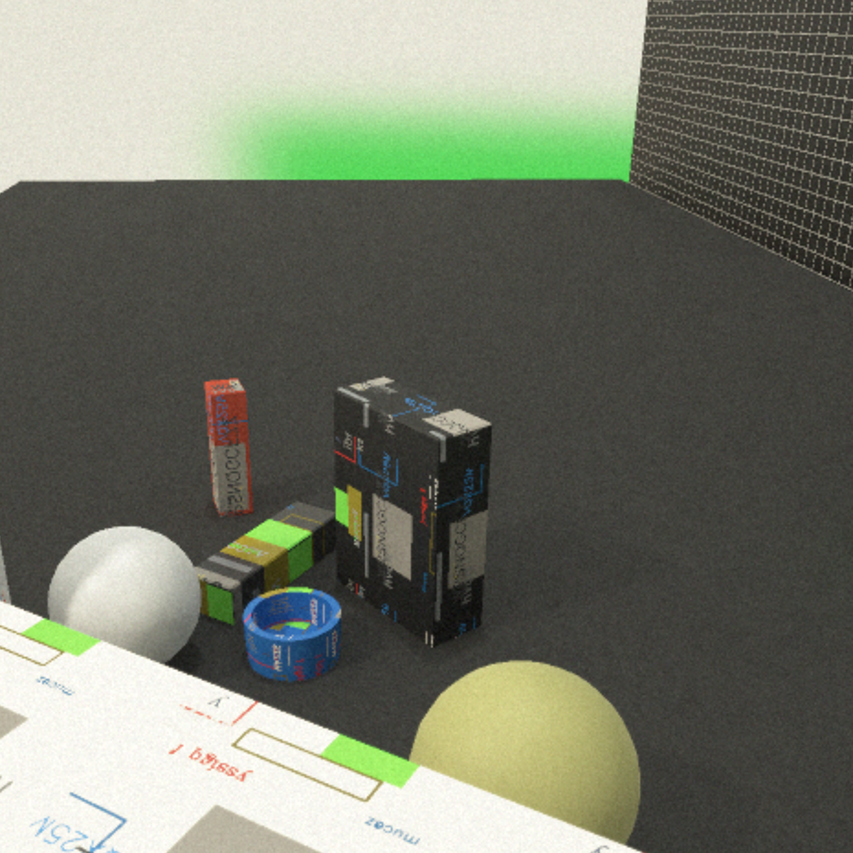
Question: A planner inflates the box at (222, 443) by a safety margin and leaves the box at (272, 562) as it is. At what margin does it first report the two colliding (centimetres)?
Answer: Roughly 3.3 centimeters.

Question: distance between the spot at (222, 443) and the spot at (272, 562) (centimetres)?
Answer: Roughly 8.6 centimeters.

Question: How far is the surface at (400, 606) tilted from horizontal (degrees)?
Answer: Roughly 90 degrees.

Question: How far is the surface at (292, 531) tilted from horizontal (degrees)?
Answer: Roughly 1 degree.

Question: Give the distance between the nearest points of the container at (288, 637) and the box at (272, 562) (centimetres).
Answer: Roughly 1.4 centimeters.

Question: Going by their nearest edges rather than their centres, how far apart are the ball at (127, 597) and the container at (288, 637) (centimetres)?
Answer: Roughly 1.7 centimeters.

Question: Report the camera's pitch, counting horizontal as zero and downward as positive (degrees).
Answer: Roughly 22 degrees.

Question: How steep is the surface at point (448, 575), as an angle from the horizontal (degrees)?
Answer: Roughly 90 degrees.

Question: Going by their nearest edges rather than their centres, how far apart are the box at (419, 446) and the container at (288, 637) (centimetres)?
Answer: Roughly 2.7 centimeters.

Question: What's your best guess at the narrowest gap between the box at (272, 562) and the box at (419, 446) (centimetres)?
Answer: Roughly 1.7 centimeters.

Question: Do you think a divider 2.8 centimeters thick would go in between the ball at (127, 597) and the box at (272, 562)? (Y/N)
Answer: N.

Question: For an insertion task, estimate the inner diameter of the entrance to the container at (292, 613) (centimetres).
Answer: Roughly 3.2 centimeters.

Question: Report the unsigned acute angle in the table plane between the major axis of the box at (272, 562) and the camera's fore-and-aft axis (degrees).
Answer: Roughly 28 degrees.

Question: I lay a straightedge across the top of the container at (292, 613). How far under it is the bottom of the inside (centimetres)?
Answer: Roughly 1.4 centimeters.

